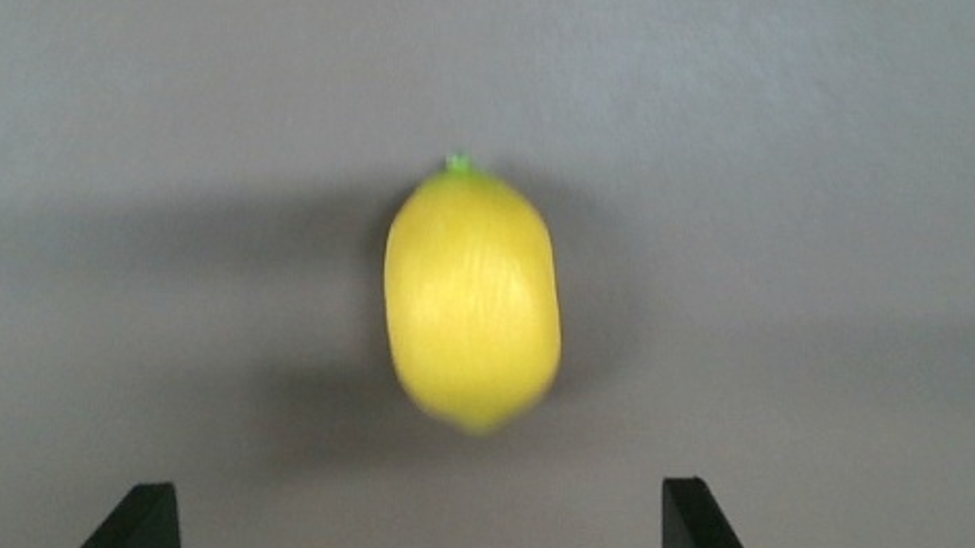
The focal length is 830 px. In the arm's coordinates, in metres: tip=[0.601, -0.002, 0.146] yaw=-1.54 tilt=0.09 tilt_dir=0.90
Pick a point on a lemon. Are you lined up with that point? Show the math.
Lemon: at (474, 317)
Spot straight below the gripper: (458, 372)
Offset right in the image ≈ 0.005 m
Offset up in the image ≈ 0.017 m
Image right, in the arm's axes = (cos(yaw), sin(yaw)) = (cos(-1.54), sin(-1.54)) = (0.031, -1.000)
Image up, in the arm's axes = (-sin(yaw), cos(yaw)) = (1.000, 0.031)
Move = offset right × image right + offset up × image up = 0.005 × (0.031, -1.000) + 0.017 × (1.000, 0.031) = (0.017, -0.004) m
Target = tip + move = (0.601, -0.002) + (0.017, -0.004) = (0.618, -0.006) m
Distance to move = √(0.017² + (-0.004)²) = 0.017 m
Lined up (within 0.02 m)? 0.017 < 0.02, so yes
